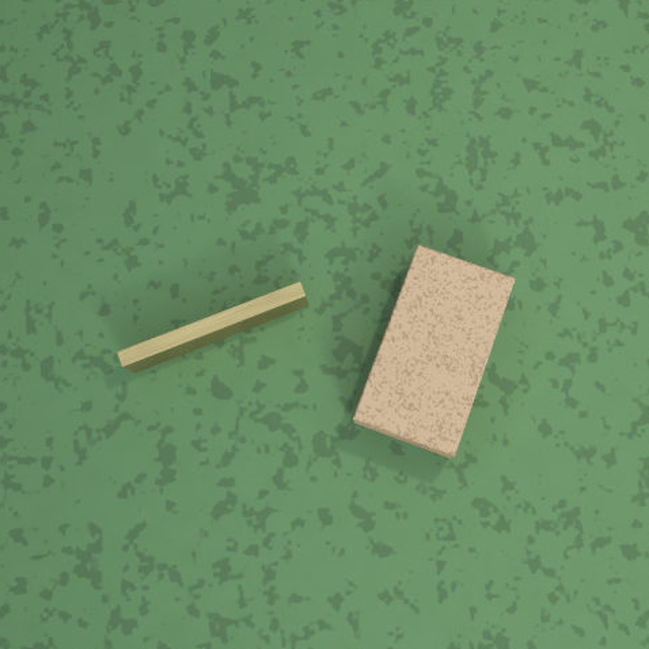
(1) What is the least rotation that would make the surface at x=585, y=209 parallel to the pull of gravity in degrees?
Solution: 90
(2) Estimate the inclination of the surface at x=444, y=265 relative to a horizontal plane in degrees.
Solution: 0
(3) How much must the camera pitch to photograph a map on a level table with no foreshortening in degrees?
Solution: 13
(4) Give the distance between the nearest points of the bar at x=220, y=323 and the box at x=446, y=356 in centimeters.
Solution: 5.0
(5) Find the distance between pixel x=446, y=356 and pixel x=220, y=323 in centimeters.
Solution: 12.7
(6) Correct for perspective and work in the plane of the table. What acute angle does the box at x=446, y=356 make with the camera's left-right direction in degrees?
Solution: 69
